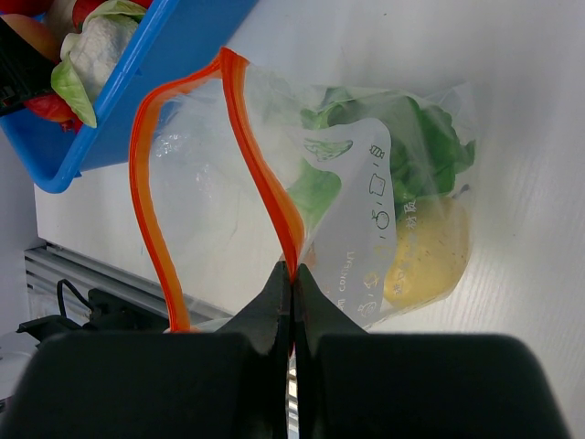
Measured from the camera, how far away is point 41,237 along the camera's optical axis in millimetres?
666

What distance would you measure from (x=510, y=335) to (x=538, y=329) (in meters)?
0.023

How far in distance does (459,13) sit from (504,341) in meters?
0.337

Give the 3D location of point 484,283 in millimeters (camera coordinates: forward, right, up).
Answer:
(321, 170, -55)

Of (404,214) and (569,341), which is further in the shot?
(569,341)

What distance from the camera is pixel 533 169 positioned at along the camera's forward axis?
288 millimetres

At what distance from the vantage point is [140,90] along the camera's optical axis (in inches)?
13.80

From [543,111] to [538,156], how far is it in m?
0.035

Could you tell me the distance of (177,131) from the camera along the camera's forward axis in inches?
17.61

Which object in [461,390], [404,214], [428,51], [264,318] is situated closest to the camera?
[461,390]

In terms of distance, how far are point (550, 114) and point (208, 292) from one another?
0.418 m

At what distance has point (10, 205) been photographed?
658 millimetres

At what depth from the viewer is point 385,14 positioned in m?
0.319

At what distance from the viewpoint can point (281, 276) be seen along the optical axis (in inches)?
4.93

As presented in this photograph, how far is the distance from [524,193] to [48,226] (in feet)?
2.394

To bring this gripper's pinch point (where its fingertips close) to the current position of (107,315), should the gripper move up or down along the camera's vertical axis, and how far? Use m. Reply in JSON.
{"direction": "down", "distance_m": 0.122}

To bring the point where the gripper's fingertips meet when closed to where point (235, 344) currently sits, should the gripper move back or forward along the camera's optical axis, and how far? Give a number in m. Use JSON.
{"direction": "back", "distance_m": 0.114}

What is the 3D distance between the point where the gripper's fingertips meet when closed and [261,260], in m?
0.287

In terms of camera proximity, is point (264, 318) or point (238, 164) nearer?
point (264, 318)

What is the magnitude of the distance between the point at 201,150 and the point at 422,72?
0.869ft

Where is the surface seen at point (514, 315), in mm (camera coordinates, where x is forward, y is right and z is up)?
(314, 193, -81)

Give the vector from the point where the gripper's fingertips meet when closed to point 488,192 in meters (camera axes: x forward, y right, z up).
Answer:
(0.156, 0.167, 0.046)

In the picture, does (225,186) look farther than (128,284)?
No

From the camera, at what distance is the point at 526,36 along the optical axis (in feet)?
0.901

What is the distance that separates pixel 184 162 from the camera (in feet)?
1.498

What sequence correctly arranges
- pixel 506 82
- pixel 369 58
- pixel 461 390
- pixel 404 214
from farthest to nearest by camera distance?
pixel 369 58
pixel 506 82
pixel 404 214
pixel 461 390

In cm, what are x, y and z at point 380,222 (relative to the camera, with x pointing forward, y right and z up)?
(18.2, 4.3, 0.0)
